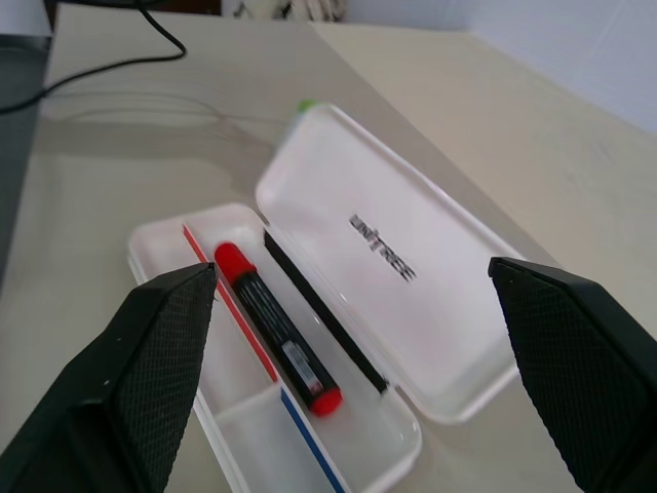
Could you estimate how far the spot at pixel (530, 297) is from the camera?
3.4 inches
How far away from the viewer does the spot at pixel (576, 344) sit?
2.7 inches
Of the spot at pixel (17, 290) and the spot at pixel (170, 456), which one is farther from the camera?
the spot at pixel (17, 290)
How much distance lies between the spot at pixel (530, 297) and the spot at pixel (372, 426), point to point?
6.1 inches
